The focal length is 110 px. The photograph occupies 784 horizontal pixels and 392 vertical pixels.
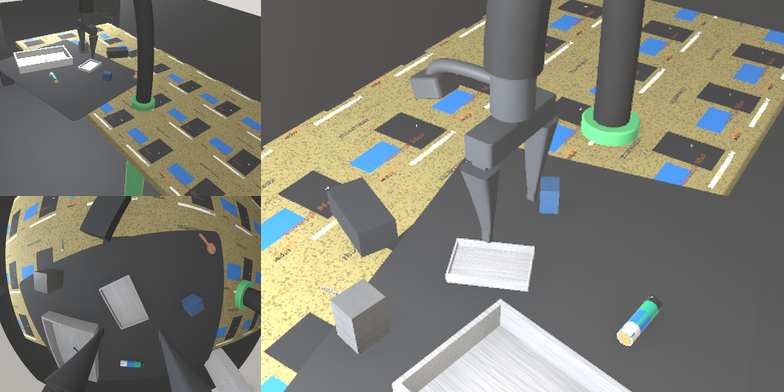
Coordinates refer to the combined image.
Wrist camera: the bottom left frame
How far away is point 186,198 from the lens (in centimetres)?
14.4

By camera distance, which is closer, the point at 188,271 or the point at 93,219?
the point at 93,219

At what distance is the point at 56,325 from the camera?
23.5 centimetres

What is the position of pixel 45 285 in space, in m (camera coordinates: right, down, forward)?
(-0.153, -0.016, 0.150)

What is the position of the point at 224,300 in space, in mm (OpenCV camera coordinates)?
(249, 18, 208)

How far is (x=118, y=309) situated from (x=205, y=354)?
334mm

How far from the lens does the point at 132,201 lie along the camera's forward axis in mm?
155

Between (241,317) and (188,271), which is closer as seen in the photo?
(188,271)

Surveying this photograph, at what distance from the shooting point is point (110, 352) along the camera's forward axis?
255 mm

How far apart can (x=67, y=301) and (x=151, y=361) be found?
0.274 metres

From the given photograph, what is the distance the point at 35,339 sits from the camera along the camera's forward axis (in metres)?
0.271

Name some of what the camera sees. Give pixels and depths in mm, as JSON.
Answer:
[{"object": "bolt", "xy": [62, 245], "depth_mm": 177}, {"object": "block", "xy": [193, 304], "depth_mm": 172}, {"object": "tray", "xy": [124, 302], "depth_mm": 209}, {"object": "key", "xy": [209, 246], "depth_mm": 168}, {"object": "battery", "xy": [132, 364], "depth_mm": 249}]

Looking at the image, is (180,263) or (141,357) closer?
(180,263)

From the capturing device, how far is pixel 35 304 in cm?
22.4

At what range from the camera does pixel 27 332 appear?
26.6 cm

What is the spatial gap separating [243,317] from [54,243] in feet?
2.006

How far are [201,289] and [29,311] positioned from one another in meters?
0.484

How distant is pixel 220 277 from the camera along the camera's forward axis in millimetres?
190
